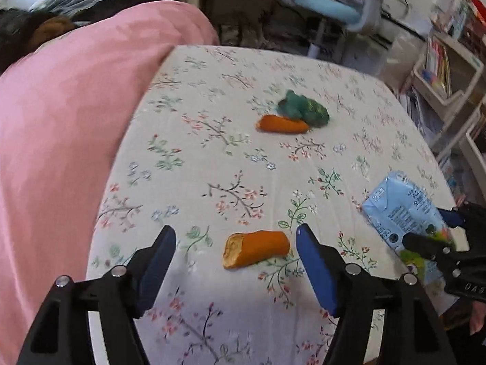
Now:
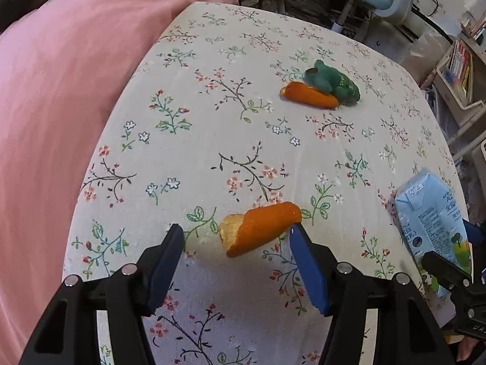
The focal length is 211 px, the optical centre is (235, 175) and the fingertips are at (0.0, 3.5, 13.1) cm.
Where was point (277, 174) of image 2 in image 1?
[257, 195]
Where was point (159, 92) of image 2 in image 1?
[154, 136]
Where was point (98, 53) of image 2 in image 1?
[100, 104]
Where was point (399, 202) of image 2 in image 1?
[366, 207]
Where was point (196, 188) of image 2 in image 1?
[191, 212]
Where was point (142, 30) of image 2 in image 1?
[134, 80]
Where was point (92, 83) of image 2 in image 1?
[98, 130]
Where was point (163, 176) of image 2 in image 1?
[165, 205]
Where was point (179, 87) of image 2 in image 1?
[171, 131]
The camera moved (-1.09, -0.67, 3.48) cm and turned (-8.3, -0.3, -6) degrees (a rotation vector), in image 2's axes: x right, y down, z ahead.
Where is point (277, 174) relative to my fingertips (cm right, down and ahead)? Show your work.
In image 1: (257, 195)
Lens distortion: small
Corrected for the turn = (257, 195) rotated by (8.3, 0.3, 6) degrees = (257, 167)
Parallax in x = 257 − 277 = -20 px
Pixels from centre = 257 − 235 = 22 px
Depth = (focal length × move right − pixels from centre × move ahead) / parallax = (211 × (-1.09) − 22 × 3.48) / (-20) = (-229.99 − 76.56) / (-20) = -306.55 / (-20) = 15.3 cm
Right of the camera = (x − centre x) × depth / focal length = (277 − 235) × 15.3 / 211 = 3.0 cm
Down from the camera = (y − centre y) × depth / focal length = (174 − 175) × 15.3 / 211 = -0.1 cm
From the fingertips = (right, down, depth) − fingertips = (3.0, -0.1, 15.3) − (0.0, 3.5, 13.1) = (3.0, -3.6, 2.2) cm
Between the fingers? no
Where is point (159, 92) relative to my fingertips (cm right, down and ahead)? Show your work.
In image 1: (154, 136)
Lens distortion: too large to triangulate
Depth ≈ 16.9 cm
Right of the camera ≈ -6.8 cm
Down from the camera ≈ -7.4 cm
From the fingertips = (right, down, depth) − fingertips = (-6.8, -7.4, 16.9) − (0.0, 3.5, 13.1) = (-6.8, -10.9, 3.8) cm
Between the fingers? no
